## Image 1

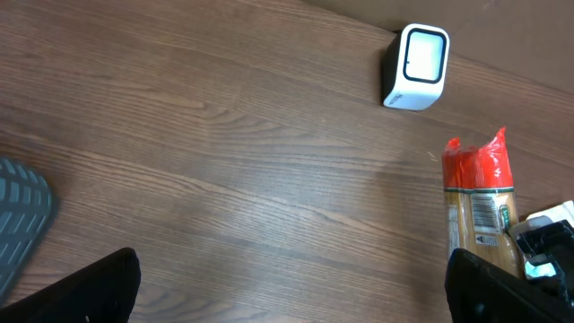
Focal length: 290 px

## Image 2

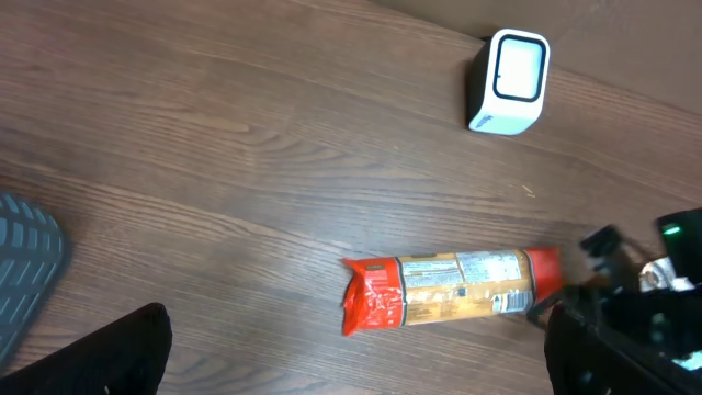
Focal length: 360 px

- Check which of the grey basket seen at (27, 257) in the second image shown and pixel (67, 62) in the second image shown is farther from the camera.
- pixel (67, 62) in the second image shown
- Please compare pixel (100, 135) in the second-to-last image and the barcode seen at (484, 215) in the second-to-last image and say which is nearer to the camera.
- the barcode seen at (484, 215) in the second-to-last image
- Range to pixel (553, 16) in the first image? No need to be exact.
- approx. 47 cm
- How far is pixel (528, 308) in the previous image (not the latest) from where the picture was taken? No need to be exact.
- approx. 6 cm
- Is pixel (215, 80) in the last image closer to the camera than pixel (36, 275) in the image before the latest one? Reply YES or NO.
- NO
